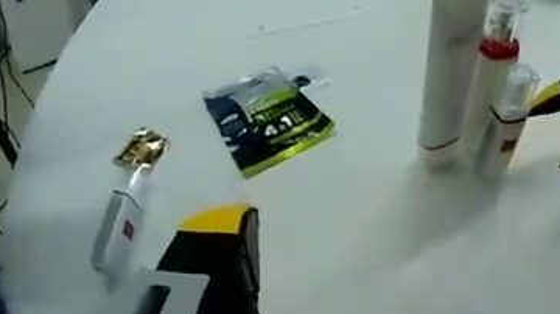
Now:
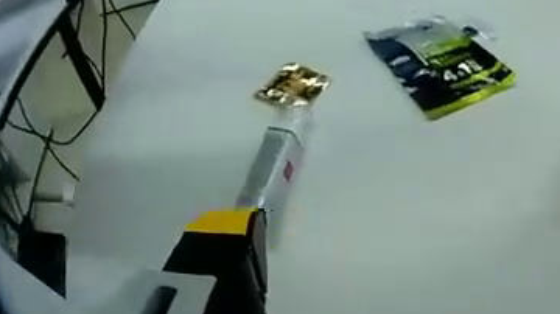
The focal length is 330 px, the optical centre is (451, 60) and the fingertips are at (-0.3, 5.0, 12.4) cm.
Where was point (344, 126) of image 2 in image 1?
[176, 187]
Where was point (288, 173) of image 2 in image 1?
[129, 232]
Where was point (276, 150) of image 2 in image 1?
[116, 211]
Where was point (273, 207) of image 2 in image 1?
[114, 265]
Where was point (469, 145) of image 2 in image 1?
[277, 201]
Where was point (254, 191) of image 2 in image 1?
[101, 250]
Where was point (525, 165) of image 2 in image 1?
[331, 219]
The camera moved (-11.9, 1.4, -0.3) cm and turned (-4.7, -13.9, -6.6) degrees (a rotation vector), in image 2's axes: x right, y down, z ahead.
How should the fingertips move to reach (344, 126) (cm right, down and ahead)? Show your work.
In image 1: (176, 187)
Lens distortion: too large to triangulate
Depth by eye ≈ 28.6 cm
Right of the camera ≈ -9.8 cm
Down from the camera ≈ 6.0 cm
Offset = (right, down, depth) - fingertips = (-9.8, 6.0, 28.6) - (-0.3, 5.0, 12.4) = (-9.5, 1.0, 16.2) cm
Between the fingers? no
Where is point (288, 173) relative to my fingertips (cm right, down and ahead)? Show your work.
In image 1: (129, 232)
Lens distortion: too large to triangulate
Depth by eye ≈ 22.3 cm
Right of the camera ≈ -12.7 cm
Down from the camera ≈ 8.7 cm
Offset = (right, down, depth) - fingertips = (-12.7, 8.7, 22.3) - (-0.3, 5.0, 12.4) = (-12.4, 3.7, 9.9) cm
Between the fingers? no
